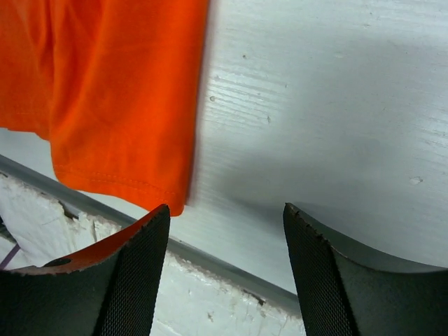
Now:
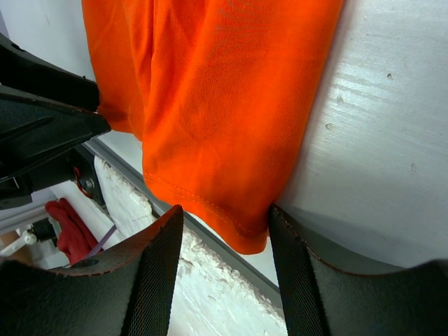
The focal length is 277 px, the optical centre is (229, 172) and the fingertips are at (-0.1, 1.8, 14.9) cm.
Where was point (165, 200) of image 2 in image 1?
[80, 189]
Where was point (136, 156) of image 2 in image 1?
[38, 157]
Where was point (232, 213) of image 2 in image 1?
[151, 183]
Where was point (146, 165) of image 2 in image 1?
[56, 156]
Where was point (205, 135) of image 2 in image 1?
[114, 118]
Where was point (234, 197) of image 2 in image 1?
[150, 170]
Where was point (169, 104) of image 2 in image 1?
[76, 92]
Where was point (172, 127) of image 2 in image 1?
[81, 113]
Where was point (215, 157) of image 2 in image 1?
[126, 138]
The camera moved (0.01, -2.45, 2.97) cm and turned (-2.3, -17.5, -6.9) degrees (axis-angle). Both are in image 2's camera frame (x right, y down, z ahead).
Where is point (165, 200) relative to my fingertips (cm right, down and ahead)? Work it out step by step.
In image 1: (80, 189)
Lens distortion: small
With the camera's turn undone = (80, 189) rotated by (2.3, 17.5, 6.9) degrees = (176, 165)
Disparity in y = 165 - 200 = -35 px
Pixels from centre = 165 - 172 = -7 px
Depth = (focal length · move down - pixels from centre · move ahead) / disparity = (277 · (-2.45) - (-7) · 2.97) / (-35) = (-678.65 - (-20.79)) / (-35) = -657.86 / (-35) = 18.8 cm
Right of the camera = (x - centre x) · depth / focal length = (165 - 229) · 18.8 / 277 = -4.3 cm
Down from the camera = (y - centre y) · depth / focal length = (200 - 172) · 18.8 / 277 = 1.9 cm
Offset = (right, down, depth) - fingertips = (-4.3, 1.9, 18.8) - (-0.1, 1.8, 14.9) = (-4.2, 0.1, 3.9) cm
Would closing now pinch that exact spot? no
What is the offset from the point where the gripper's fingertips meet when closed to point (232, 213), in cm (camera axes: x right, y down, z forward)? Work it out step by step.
In image 1: (151, 183)
Lens distortion: small
With the camera's turn undone = (151, 183) rotated by (2.3, 17.5, 6.9) degrees = (237, 168)
Disparity in y = 168 - 213 = -45 px
Pixels from centre = 168 - 172 = -4 px
Depth = (focal length · move down - pixels from centre · move ahead) / disparity = (277 · (-2.45) - (-4) · 2.97) / (-45) = (-678.65 - (-11.88)) / (-45) = -666.77 / (-45) = 14.8 cm
Right of the camera = (x - centre x) · depth / focal length = (232 - 229) · 14.8 / 277 = 0.2 cm
Down from the camera = (y - centre y) · depth / focal length = (213 - 172) · 14.8 / 277 = 2.2 cm
Offset = (right, down, depth) - fingertips = (0.2, 2.2, 14.8) - (-0.1, 1.8, 14.9) = (0.3, 0.4, -0.1) cm
Would closing now pinch that exact spot? yes
